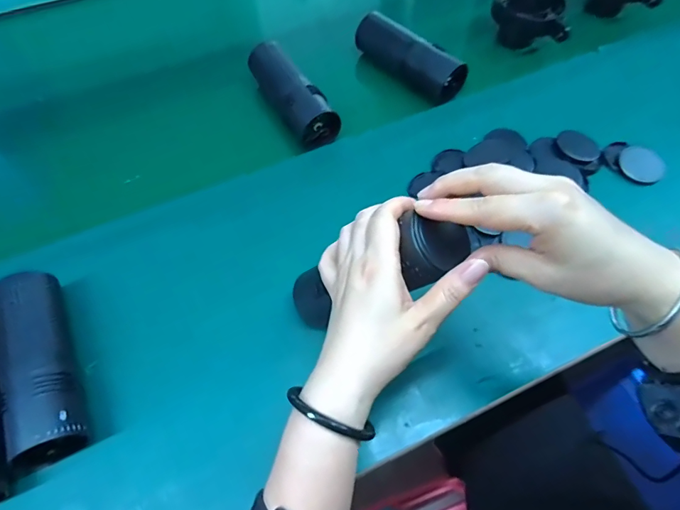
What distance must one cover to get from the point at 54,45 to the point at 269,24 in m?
0.882

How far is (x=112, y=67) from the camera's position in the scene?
5.311 ft

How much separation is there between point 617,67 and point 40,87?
170.9cm

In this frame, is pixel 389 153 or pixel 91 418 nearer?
pixel 91 418

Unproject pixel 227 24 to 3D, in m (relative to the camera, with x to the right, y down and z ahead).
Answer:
(-0.475, -0.972, 1.789)

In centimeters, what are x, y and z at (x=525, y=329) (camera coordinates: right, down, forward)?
(17.6, 7.1, 40.2)

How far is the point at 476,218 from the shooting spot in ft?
0.843

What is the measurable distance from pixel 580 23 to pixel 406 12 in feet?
4.921

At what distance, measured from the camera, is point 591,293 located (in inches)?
9.77

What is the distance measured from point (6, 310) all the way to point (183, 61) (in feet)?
5.187

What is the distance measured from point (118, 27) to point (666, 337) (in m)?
1.780

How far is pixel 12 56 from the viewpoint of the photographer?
54.86 inches

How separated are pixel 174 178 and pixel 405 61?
136.7 cm

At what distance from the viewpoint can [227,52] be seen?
194.9 centimetres

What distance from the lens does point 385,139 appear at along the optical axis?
1.876ft

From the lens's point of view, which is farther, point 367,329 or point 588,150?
point 588,150

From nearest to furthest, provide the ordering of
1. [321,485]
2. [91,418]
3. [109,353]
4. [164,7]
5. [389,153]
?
[321,485], [91,418], [109,353], [389,153], [164,7]

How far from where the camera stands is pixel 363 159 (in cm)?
57.5

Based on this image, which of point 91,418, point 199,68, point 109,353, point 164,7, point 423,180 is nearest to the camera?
point 91,418

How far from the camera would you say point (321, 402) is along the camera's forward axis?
263 millimetres

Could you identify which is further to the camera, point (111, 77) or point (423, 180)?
point (111, 77)

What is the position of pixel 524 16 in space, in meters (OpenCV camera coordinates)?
(0.254, -0.327, 0.580)

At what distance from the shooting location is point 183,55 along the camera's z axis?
5.481ft
